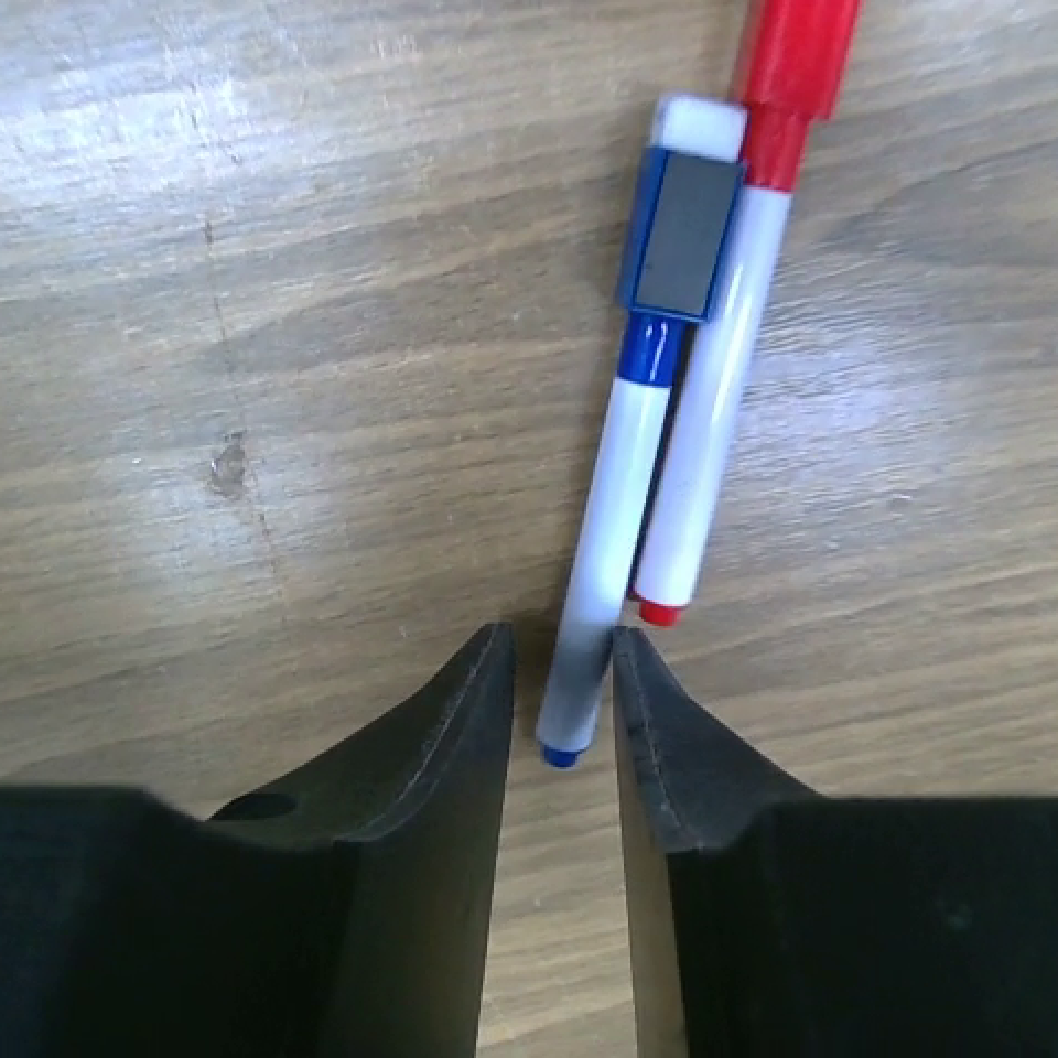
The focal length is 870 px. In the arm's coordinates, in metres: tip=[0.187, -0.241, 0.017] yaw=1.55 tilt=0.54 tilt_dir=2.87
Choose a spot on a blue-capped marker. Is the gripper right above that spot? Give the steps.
Blue-capped marker: at (688, 186)
Spot straight below the gripper: (561, 648)
Gap right in the picture ≈ 0.018 m
Gap up in the picture ≈ 0.073 m
Picture right, in the arm's axes = (cos(yaw), sin(yaw)) = (cos(1.55), sin(1.55)) = (0.021, 1.000)
Picture up, in the arm's axes = (-sin(yaw), cos(yaw)) = (-1.000, 0.021)
Move = gap right * picture right + gap up * picture up = 0.018 * (0.021, 1.000) + 0.073 * (-1.000, 0.021) = (-0.073, 0.020) m
Goal = tip + move = (0.187, -0.241) + (-0.073, 0.020) = (0.114, -0.221) m
Distance to move = sqrt((-0.073)^2 + 0.020^2) = 0.076 m
Lined up (within 0.02 m)? 0.076 >= 0.02, so no
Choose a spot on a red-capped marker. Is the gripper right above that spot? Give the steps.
Red-capped marker: at (796, 42)
Spot straight below the gripper: (561, 648)
Gap right in the picture ≈ 0.033 m
Gap up in the picture ≈ 0.092 m
Picture right, in the arm's axes = (cos(yaw), sin(yaw)) = (cos(1.55), sin(1.55)) = (0.021, 1.000)
Picture up, in the arm's axes = (-sin(yaw), cos(yaw)) = (-1.000, 0.021)
Move = gap right * picture right + gap up * picture up = 0.033 * (0.021, 1.000) + 0.092 * (-1.000, 0.021) = (-0.091, 0.035) m
Goal = tip + move = (0.187, -0.241) + (-0.091, 0.035) = (0.096, -0.206) m
Distance to move = sqrt((-0.091)^2 + 0.035^2) = 0.097 m
Lined up (within 0.02 m)? 0.097 >= 0.02, so no
